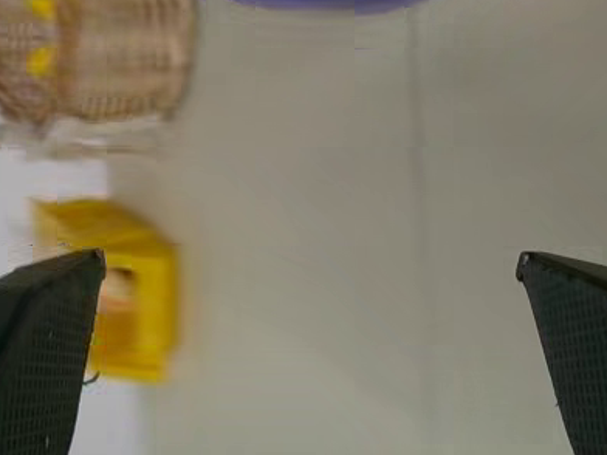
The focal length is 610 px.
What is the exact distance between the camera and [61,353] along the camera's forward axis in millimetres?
79

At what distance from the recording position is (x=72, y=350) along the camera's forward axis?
8.4cm

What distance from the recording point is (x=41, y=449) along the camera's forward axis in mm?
72

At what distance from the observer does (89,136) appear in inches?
17.28

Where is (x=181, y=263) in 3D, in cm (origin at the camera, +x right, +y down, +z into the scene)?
(-10.6, 3.2, 52.4)

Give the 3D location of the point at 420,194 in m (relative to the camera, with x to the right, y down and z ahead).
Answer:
(0.057, -0.016, 0.307)

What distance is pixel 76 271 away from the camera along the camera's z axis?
8.8 centimetres

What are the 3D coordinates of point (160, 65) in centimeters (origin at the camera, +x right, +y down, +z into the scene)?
(-10.1, -11.4, 42.4)

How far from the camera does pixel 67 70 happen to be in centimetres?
41.2

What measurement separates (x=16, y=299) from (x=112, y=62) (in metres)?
0.366

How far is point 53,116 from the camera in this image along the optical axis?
1.412 ft

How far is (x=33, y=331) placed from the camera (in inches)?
2.77

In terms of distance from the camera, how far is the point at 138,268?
0.496 m
